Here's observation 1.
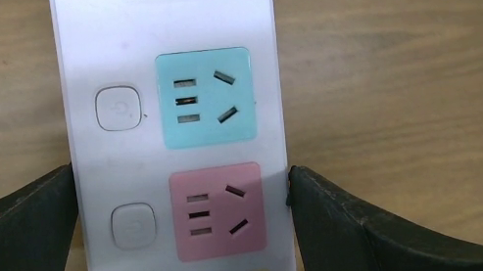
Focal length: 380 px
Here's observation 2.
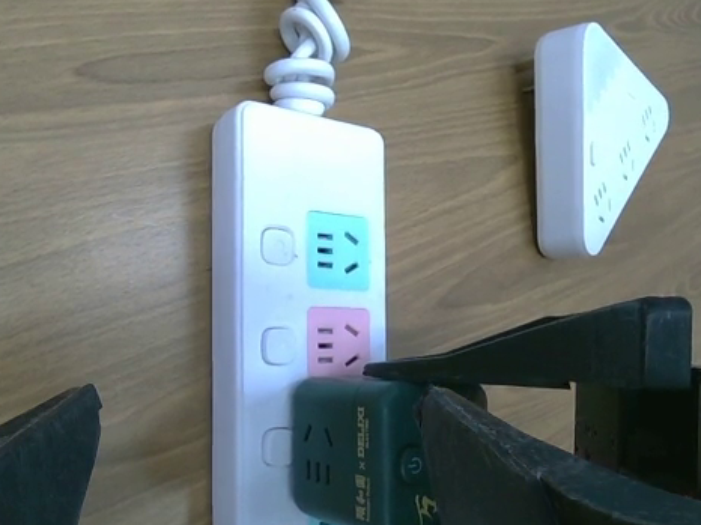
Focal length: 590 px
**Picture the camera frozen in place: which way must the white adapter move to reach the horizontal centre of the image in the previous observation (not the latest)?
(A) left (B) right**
B

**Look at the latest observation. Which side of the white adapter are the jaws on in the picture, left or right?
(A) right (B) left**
B

